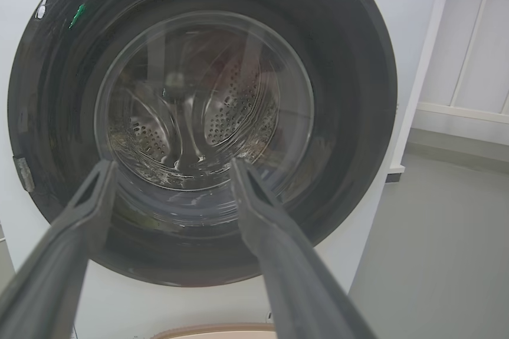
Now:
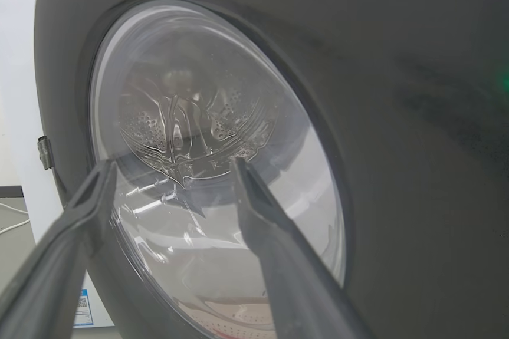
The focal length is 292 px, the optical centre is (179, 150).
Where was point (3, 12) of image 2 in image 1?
out of view
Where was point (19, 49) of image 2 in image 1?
out of view
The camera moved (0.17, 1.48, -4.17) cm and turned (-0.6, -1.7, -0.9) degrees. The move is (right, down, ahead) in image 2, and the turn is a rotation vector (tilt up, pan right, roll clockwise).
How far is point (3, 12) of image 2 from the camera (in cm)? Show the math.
In image 1: out of view, so can't triangulate
Depth: about 35.9 cm
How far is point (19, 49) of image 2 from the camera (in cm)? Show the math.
In image 1: out of view, so can't triangulate
Depth: about 37.9 cm
